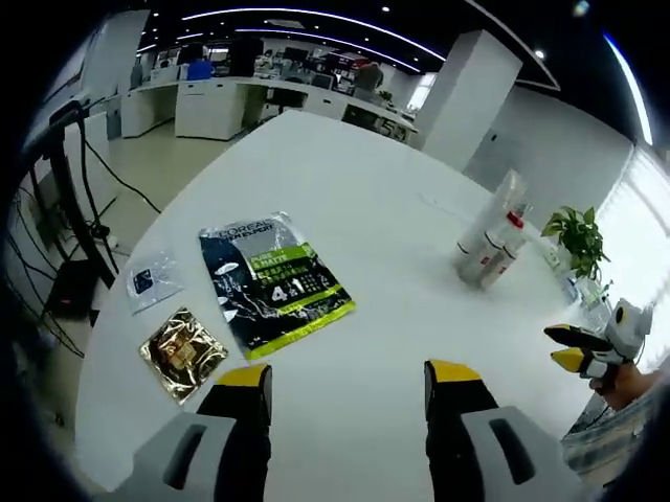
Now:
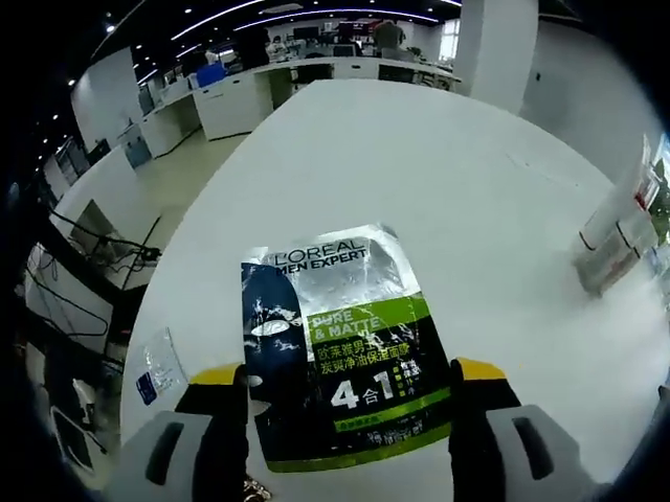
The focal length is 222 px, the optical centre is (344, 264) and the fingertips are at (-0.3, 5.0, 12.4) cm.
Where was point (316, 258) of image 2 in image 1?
[244, 231]
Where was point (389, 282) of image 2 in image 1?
[289, 239]
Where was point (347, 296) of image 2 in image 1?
[267, 247]
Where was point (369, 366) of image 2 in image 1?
[287, 277]
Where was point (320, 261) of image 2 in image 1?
[247, 233]
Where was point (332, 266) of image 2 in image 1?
[255, 234]
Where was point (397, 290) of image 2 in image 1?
[295, 243]
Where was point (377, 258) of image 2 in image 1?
[279, 229]
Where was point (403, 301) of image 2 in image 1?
[299, 247]
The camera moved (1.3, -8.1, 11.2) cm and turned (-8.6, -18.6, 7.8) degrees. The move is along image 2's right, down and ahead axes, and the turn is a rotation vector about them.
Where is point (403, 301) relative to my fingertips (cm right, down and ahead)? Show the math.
Same point in image 1: (299, 247)
Lens distortion: small
Without the rotation = (299, 247) rotated by (8.6, 18.6, -7.8) degrees = (367, 215)
Disparity in y = 215 - 301 = -86 px
Pixels from centre = 215 - 264 = -49 px
Depth = (focal length · move down - pixels from centre · move ahead) / disparity = (222 · (-8.1) - (-49) · 11.2) / (-86) = (-1798.2 - (-548.8)) / (-86) = -1249.4 / (-86) = 14.5 cm
Right of the camera ≈ 4.0 cm
Down from the camera ≈ 2.5 cm
Offset = (right, down, depth) - fingertips = (4.0, 2.5, 14.5) - (-0.3, 5.0, 12.4) = (4.3, -2.5, 2.1) cm
Between the fingers? no
